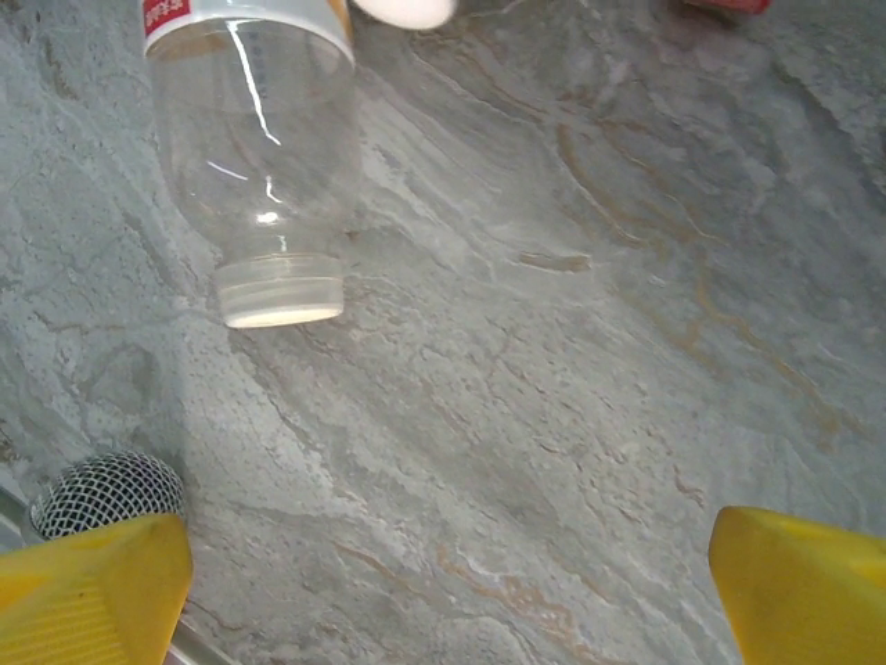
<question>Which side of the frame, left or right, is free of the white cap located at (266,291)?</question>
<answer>Right.</answer>
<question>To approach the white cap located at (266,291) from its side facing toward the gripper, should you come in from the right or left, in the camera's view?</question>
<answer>Right.</answer>
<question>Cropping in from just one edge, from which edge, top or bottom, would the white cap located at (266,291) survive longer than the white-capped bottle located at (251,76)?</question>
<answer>Top.</answer>
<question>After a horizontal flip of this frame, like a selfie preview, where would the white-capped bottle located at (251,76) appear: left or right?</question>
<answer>Right.</answer>
